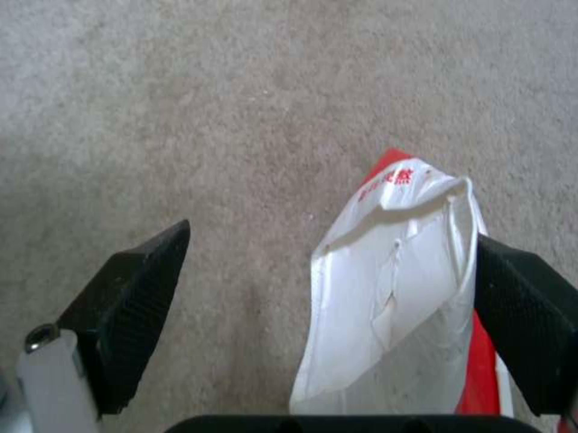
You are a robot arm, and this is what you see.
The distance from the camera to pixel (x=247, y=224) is 19 cm.
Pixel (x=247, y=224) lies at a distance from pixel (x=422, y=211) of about 11 cm.
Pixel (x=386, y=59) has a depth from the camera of 26 cm.
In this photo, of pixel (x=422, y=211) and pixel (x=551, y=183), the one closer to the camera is pixel (x=422, y=211).
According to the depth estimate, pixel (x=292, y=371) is 15 cm from the camera.
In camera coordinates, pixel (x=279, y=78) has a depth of 25 cm.
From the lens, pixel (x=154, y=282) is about 9 cm away.
